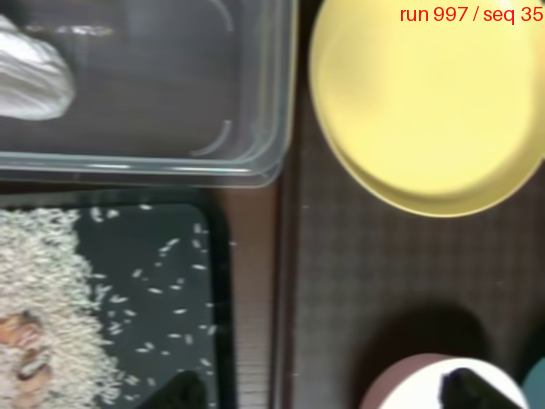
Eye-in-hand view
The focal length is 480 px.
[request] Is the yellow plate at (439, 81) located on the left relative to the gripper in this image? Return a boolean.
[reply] False
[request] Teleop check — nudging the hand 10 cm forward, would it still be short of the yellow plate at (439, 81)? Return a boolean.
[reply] True
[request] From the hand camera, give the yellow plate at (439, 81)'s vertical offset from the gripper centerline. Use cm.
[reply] Up 1.5 cm.
